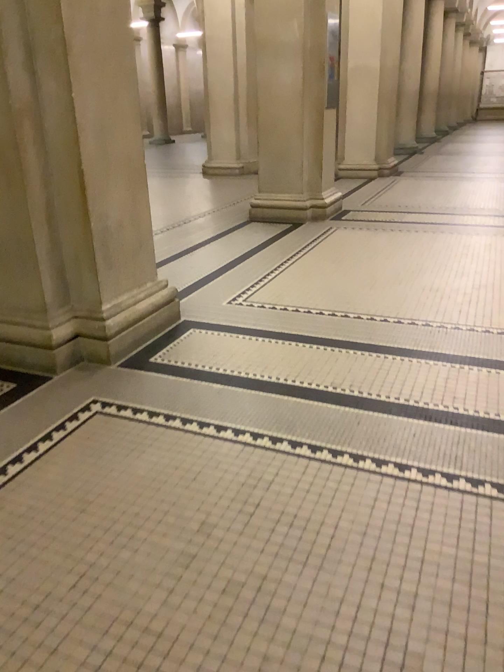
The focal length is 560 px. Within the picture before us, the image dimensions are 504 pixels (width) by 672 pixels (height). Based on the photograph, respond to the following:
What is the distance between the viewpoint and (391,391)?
2.56 meters

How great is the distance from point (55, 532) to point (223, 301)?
7.41 feet

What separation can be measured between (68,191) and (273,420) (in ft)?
4.89

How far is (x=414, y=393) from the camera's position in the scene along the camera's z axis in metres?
2.51

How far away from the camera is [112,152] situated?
2.78 m

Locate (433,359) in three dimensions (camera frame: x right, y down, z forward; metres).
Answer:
(0.93, 0.16, 2.85)

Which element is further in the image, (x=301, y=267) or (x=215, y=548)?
(x=301, y=267)

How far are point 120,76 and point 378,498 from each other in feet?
7.52

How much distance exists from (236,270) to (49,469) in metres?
2.70

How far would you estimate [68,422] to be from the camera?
7.81 ft

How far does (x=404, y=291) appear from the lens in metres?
3.90

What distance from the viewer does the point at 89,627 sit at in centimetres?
142

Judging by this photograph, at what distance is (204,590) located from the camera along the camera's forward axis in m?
1.51

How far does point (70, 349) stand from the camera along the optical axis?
2.83 meters

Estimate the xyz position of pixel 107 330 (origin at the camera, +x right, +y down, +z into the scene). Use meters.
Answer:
(-0.73, 0.01, 2.85)

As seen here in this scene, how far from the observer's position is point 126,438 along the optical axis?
2252 millimetres

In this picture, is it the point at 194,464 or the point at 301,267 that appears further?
the point at 301,267

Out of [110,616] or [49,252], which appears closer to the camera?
[110,616]

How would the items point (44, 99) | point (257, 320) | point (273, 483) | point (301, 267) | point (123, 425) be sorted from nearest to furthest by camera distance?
point (273, 483) → point (123, 425) → point (44, 99) → point (257, 320) → point (301, 267)

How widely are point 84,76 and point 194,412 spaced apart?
5.32ft

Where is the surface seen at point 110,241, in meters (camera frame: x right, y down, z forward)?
(-0.72, -0.45, 2.85)

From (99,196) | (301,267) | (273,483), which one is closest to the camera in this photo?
(273,483)

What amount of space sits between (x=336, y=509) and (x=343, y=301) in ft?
6.90
